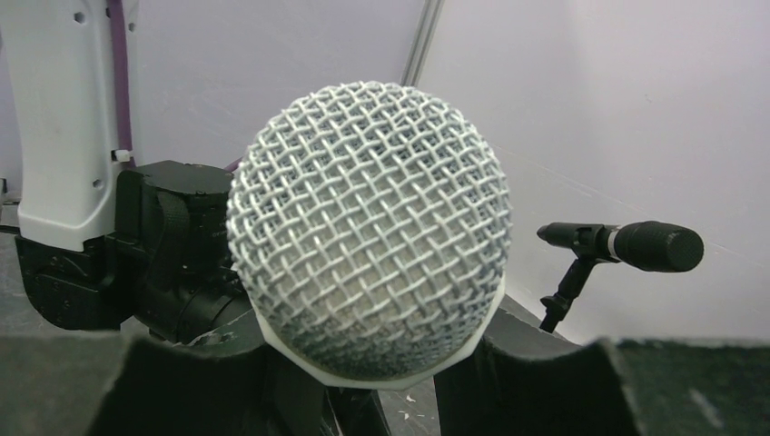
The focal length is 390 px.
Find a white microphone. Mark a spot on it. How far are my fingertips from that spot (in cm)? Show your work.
Where the fingertips would meet: at (378, 263), depth ~ 15.0 cm
White microphone: at (370, 224), depth ~ 6.7 cm
Ahead = object depth - fingertip depth = 6.7 - 15.0 = -8.3 cm
Right of the fingertips ~ -0.1 cm
Down from the fingertips ~ -1.6 cm
Distance = sqrt(ahead**2 + right**2 + down**2) = sqrt((-8.3)**2 + (-0.1)**2 + (-1.6)**2) = 8.5 cm
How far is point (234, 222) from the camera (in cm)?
7.2
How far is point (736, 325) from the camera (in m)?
0.52
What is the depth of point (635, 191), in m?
0.61
